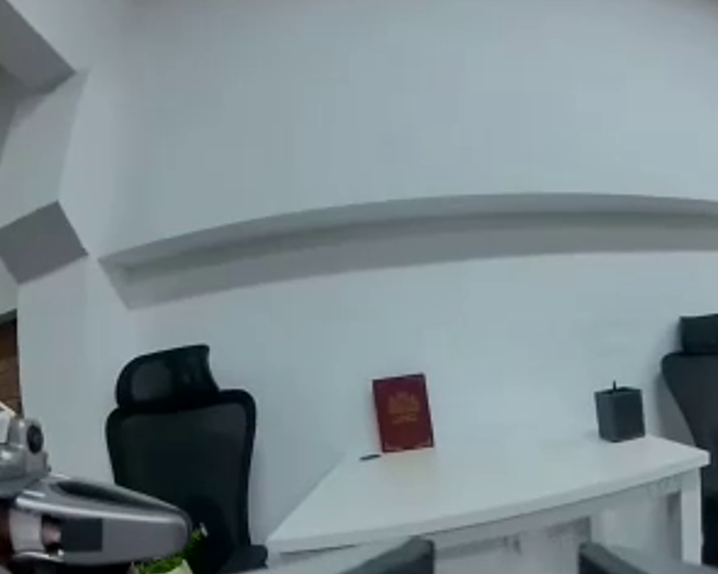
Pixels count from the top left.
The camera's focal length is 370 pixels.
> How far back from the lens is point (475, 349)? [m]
1.107 m
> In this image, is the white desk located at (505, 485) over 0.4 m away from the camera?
yep
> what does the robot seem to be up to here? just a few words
probably handling items on a desk
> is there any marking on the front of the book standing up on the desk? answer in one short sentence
yes, it has a gold-coloured emblem on its cover.
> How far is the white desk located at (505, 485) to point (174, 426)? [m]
0.958 m
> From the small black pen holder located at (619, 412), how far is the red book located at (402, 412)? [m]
0.615 m
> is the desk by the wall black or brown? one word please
white
